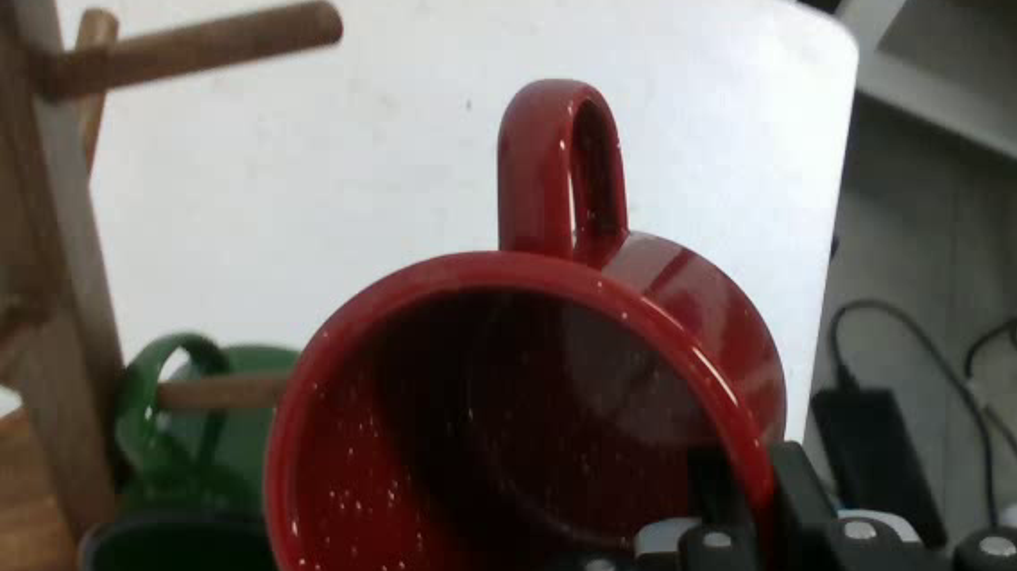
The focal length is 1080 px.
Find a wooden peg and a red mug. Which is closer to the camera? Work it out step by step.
Wooden peg: at (260, 34), depth ≈ 20.6 cm
Red mug: at (498, 410), depth ≈ 25.0 cm
Comparison: 20.6 < 25.0
Answer: wooden peg
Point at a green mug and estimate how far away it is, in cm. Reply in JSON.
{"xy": [185, 562], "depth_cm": 33.2}
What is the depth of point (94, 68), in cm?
21.4
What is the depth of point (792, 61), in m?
0.75
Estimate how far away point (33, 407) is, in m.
0.30
